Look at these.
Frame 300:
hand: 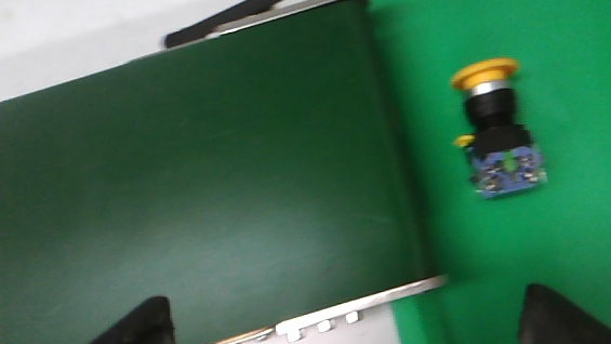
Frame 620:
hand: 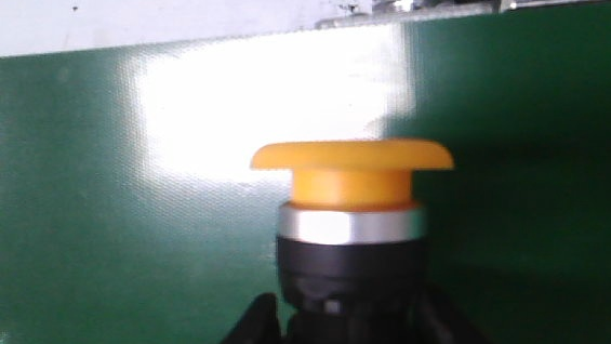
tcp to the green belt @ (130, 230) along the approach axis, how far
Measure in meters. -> about 0.052 meters
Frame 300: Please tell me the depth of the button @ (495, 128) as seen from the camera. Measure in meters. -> about 0.299 meters
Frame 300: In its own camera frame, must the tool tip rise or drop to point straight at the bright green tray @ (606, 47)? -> up
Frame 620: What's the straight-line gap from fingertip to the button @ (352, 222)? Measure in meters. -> about 0.037 meters
